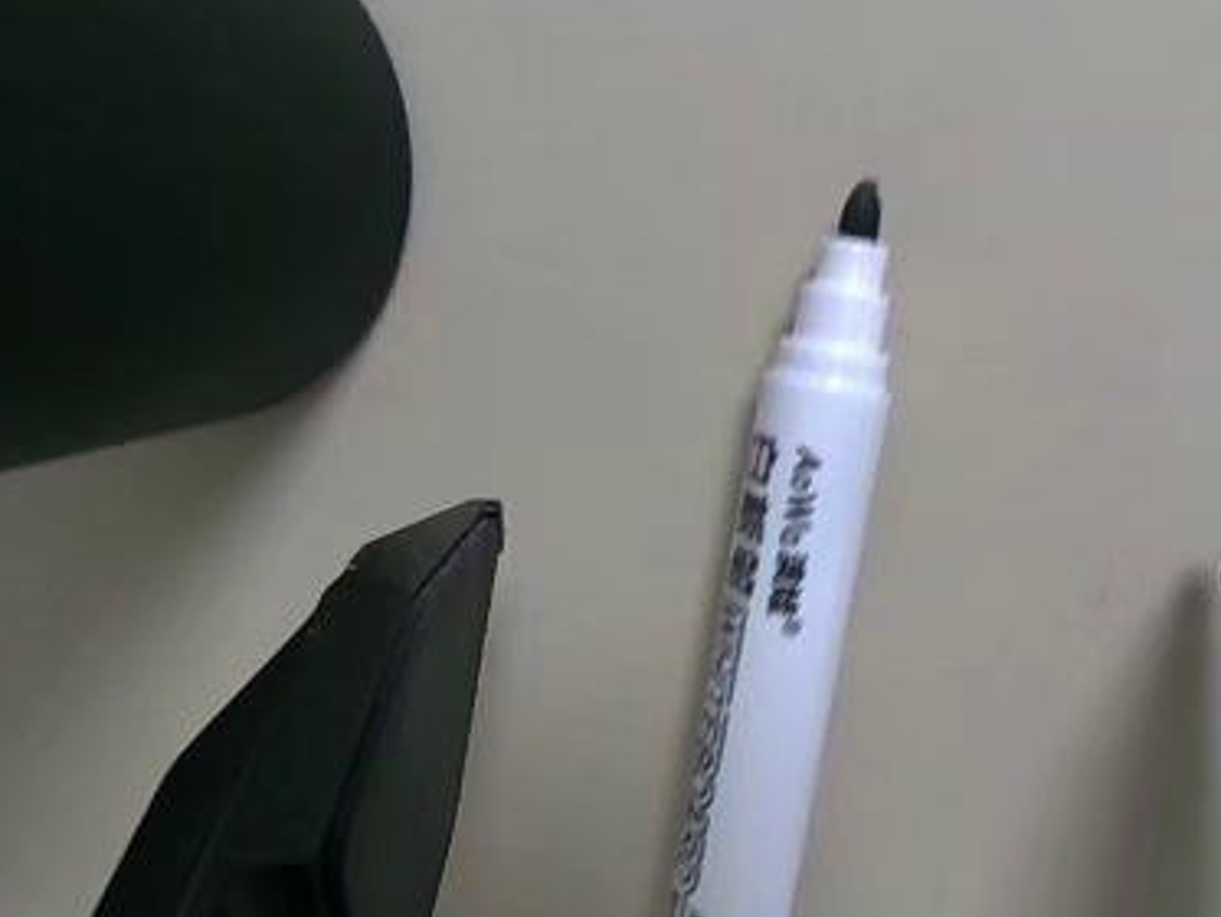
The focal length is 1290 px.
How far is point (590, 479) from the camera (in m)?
0.148
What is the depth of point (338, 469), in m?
0.156
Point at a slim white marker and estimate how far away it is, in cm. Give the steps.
Pixel: (761, 695)
Edge pixels: (712, 625), (838, 649)
Apparent size = √((838 − 712)² + (649 − 625)²) = 128 px
True size ≈ 1.4 cm
Distance = focal length × true size ÷ apparent size = 1290 × 1.4 ÷ 128 = 14.1 cm
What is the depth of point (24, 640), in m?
0.171
